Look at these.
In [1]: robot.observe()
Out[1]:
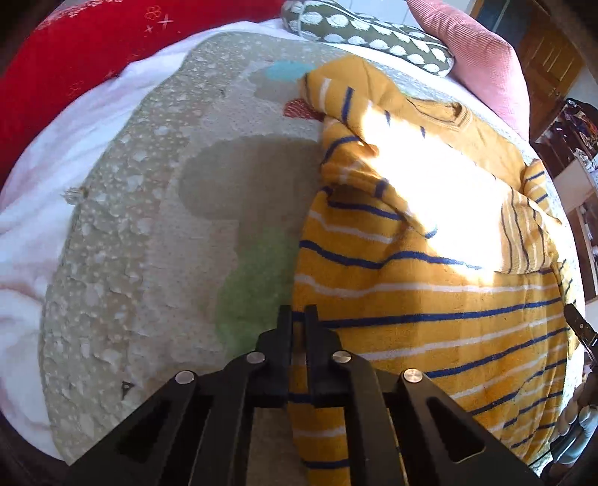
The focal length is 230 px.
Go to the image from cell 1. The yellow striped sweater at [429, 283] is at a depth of 13 cm.
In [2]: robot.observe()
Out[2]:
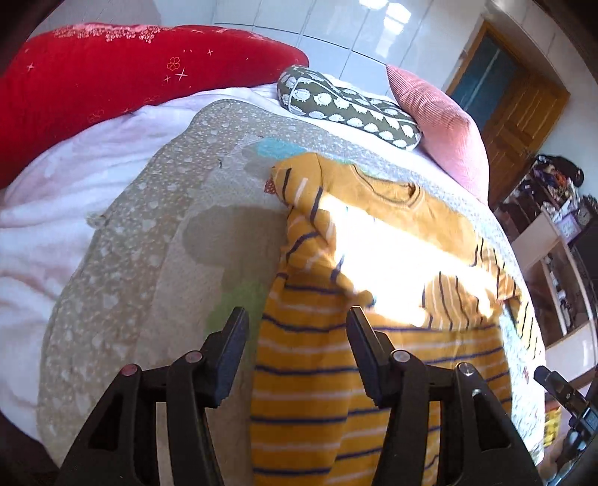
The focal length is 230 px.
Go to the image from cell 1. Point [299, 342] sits 11 cm from the camera.
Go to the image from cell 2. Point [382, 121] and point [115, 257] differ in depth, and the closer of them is point [115, 257].
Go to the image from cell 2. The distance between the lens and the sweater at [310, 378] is 16 cm.
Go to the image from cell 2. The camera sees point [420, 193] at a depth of 36 cm.
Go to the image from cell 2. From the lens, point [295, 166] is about 26 cm away.
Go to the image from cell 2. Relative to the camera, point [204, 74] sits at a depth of 37 cm.
